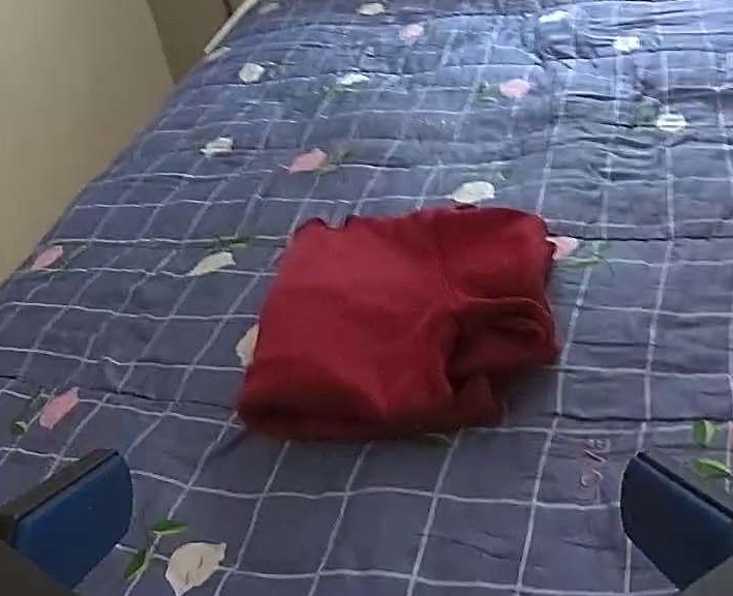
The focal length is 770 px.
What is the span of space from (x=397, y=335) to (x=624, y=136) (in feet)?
1.41

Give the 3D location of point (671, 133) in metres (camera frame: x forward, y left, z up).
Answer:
(0.851, -0.364, 0.194)

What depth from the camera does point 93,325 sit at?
797 millimetres

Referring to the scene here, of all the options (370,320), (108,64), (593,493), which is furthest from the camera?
(108,64)

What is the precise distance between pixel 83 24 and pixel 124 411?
1.69 metres

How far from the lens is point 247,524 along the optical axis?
0.57 m

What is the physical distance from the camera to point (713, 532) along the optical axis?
97 mm

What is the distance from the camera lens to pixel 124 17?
218.3 cm

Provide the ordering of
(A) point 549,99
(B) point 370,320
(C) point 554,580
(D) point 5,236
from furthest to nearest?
1. (D) point 5,236
2. (A) point 549,99
3. (B) point 370,320
4. (C) point 554,580

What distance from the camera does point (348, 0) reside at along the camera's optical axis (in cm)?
144.7

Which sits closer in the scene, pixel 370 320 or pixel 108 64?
pixel 370 320

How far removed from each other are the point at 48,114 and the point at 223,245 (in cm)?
132.1

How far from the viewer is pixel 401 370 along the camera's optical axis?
0.60 metres

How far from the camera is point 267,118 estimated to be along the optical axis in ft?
3.62

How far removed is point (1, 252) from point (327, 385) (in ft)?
4.89

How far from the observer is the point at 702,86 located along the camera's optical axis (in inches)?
36.18

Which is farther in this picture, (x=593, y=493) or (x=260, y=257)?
(x=260, y=257)

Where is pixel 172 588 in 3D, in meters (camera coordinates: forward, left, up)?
(0.531, 0.145, -0.216)

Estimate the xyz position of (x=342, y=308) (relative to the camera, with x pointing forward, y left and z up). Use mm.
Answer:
(661, 20, -9)

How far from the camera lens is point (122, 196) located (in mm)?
1014

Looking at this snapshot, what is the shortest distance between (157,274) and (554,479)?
51.2cm

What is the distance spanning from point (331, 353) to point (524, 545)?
217 millimetres

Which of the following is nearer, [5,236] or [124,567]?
[124,567]
